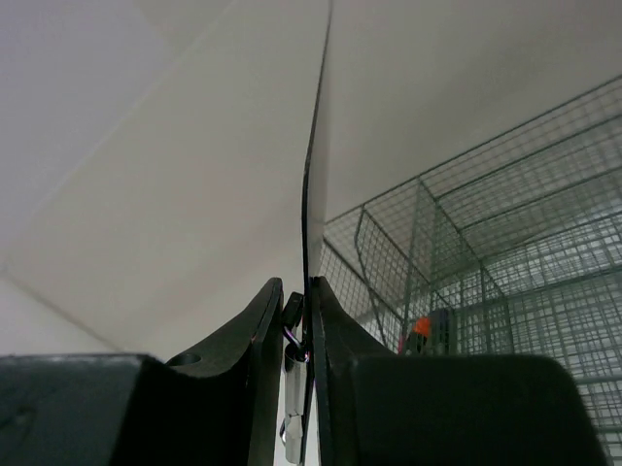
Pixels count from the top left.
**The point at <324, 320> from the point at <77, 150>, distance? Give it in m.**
About 0.701 meters.

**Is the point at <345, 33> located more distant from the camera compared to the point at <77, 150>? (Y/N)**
N.

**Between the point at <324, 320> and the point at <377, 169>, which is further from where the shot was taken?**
The point at <377, 169>.

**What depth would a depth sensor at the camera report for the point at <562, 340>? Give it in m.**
About 0.467 meters.

